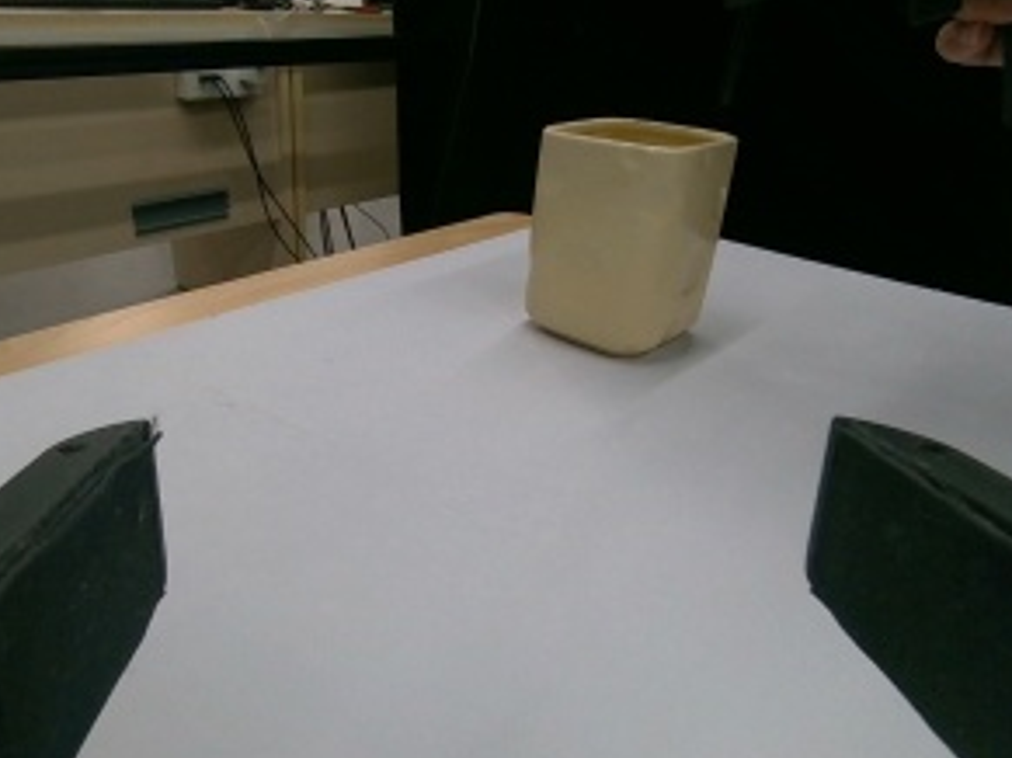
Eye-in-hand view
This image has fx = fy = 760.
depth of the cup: 35.5 cm
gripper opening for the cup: 9.6 cm
